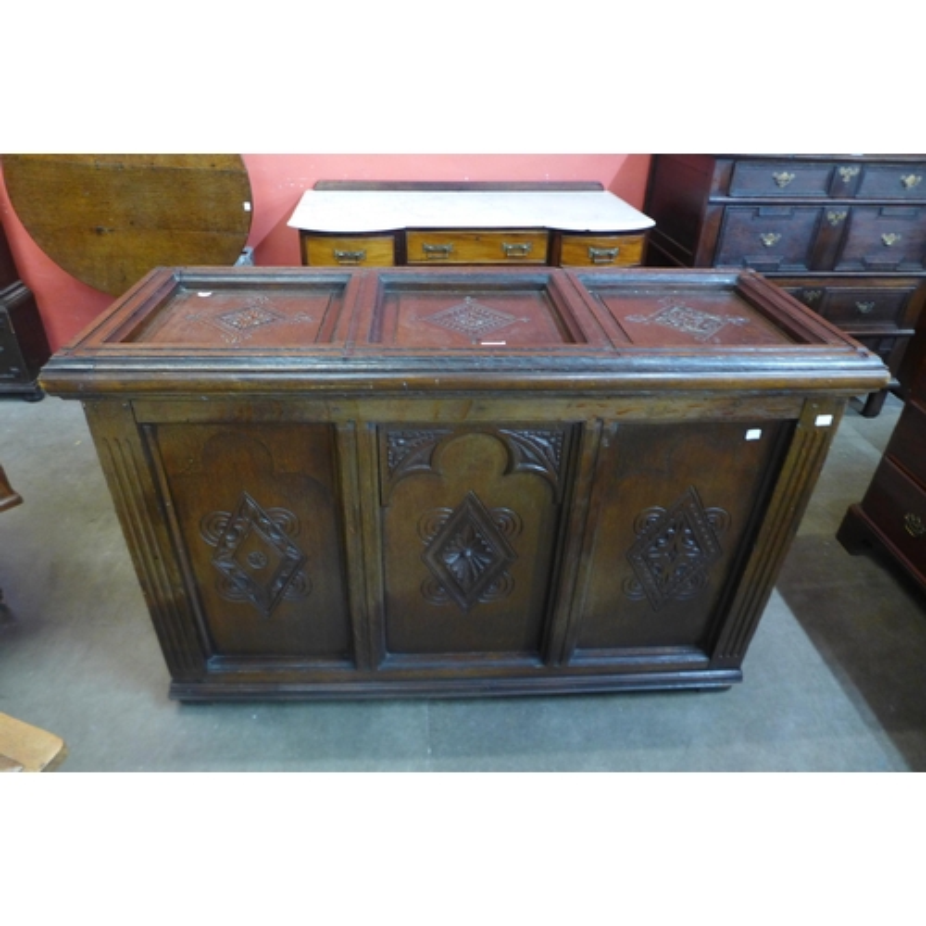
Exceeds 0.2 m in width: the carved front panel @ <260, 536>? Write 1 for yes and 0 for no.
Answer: 1
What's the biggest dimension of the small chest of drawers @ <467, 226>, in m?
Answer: 1.09
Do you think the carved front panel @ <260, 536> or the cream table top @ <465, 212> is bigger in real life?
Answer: cream table top
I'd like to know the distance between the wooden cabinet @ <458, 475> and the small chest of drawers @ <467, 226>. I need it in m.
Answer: 1.24
